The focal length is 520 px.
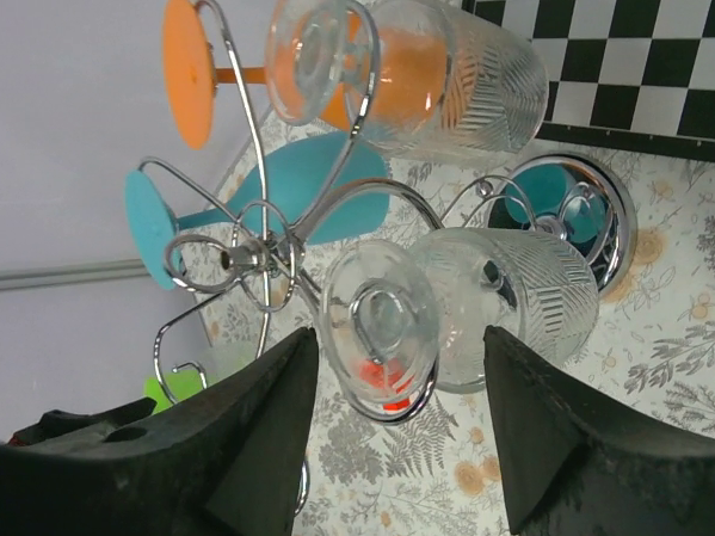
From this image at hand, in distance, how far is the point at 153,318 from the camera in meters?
1.083

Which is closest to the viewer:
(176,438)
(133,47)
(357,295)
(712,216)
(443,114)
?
(176,438)

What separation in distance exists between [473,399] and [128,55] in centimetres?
57.6

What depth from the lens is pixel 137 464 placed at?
0.052m

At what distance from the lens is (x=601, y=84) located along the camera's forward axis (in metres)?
0.415

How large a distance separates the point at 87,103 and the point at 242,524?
0.732 m

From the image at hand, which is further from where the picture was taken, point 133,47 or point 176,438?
point 133,47

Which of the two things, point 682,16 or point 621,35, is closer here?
point 682,16

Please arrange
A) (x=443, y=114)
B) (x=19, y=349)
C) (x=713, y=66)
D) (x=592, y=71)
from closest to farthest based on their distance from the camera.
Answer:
1. (x=443, y=114)
2. (x=713, y=66)
3. (x=592, y=71)
4. (x=19, y=349)

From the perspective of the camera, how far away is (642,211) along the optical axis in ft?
1.369

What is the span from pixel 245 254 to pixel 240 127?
639mm

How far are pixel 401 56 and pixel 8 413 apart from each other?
94.2cm

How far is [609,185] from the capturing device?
0.422 metres

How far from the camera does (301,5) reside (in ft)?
0.648

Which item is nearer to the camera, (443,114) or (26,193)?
(443,114)

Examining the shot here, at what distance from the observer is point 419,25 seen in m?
0.195

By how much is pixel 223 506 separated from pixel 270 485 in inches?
0.96

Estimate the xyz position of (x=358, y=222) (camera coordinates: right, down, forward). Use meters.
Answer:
(0.002, -0.035, 0.406)

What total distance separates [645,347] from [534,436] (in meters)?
0.404

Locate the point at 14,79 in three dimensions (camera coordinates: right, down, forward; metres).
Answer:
(-0.388, -0.215, 0.620)

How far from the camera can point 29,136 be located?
702mm

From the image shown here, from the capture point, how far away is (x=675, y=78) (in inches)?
14.68

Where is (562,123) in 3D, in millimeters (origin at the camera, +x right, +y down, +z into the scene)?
(182, -128, 443)
